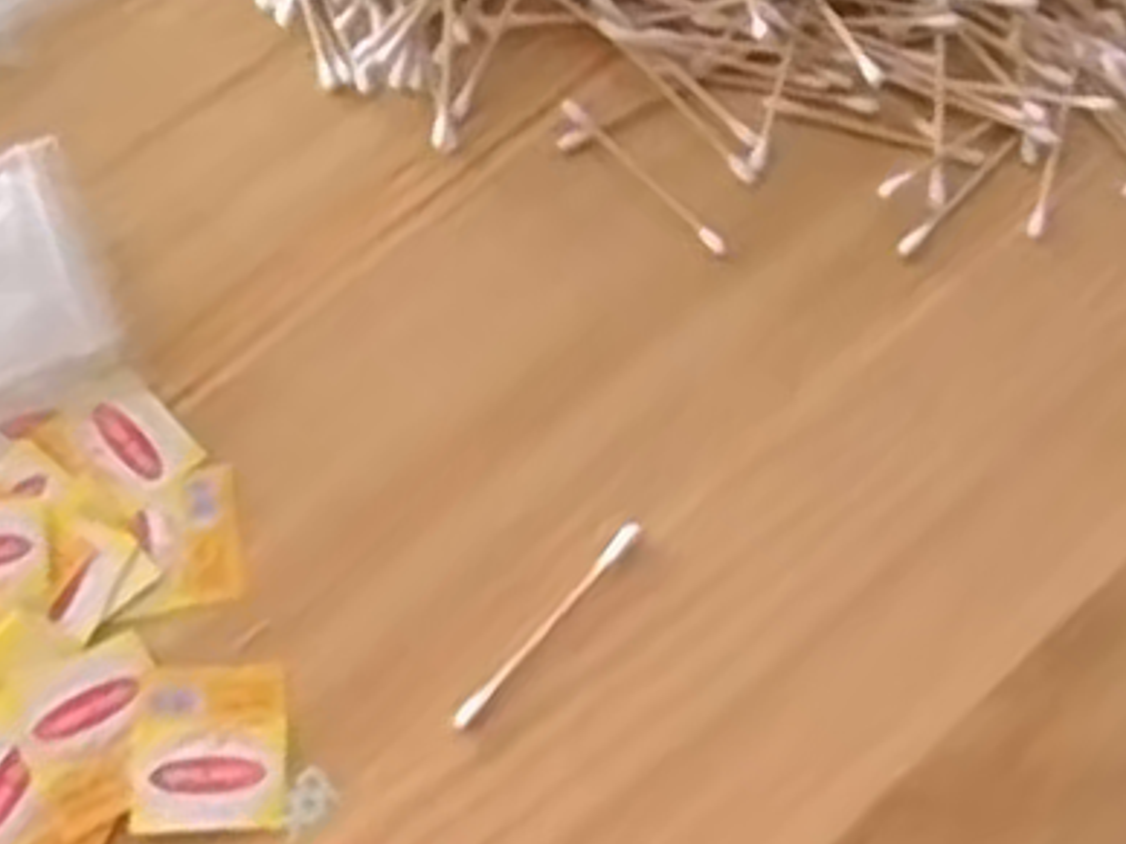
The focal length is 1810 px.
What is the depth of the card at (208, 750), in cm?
46.8
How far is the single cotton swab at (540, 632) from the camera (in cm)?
48.5
